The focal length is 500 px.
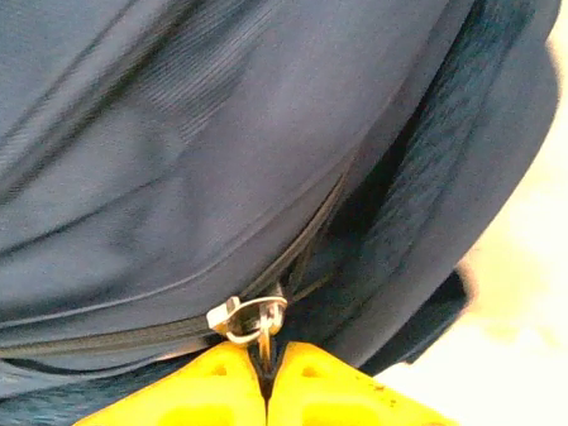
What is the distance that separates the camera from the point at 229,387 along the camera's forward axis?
75 mm

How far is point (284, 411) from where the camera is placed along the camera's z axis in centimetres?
6.9

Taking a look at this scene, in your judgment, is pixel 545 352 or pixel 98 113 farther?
pixel 545 352

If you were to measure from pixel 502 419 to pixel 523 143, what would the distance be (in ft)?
0.268

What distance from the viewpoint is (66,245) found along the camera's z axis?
0.312 ft

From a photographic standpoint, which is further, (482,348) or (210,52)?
(482,348)

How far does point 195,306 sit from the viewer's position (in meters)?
0.091

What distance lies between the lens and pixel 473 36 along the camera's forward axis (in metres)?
0.093

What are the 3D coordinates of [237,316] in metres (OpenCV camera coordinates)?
(-0.008, 0.018, 0.090)

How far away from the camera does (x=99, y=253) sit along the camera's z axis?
94 millimetres

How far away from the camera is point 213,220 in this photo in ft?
0.284

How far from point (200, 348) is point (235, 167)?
0.127 ft

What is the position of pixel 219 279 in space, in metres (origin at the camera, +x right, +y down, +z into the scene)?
(-0.011, 0.012, 0.088)

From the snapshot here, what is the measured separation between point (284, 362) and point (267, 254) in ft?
0.059

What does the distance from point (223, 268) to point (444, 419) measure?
4.1 centimetres

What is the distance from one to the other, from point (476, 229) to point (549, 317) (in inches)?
2.10

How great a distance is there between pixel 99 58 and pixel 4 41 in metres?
0.016

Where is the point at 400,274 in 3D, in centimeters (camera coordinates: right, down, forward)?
(2.4, 1.2, 10.3)

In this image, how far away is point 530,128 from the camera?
97 mm

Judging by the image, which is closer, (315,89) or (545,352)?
(315,89)

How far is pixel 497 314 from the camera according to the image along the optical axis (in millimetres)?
139
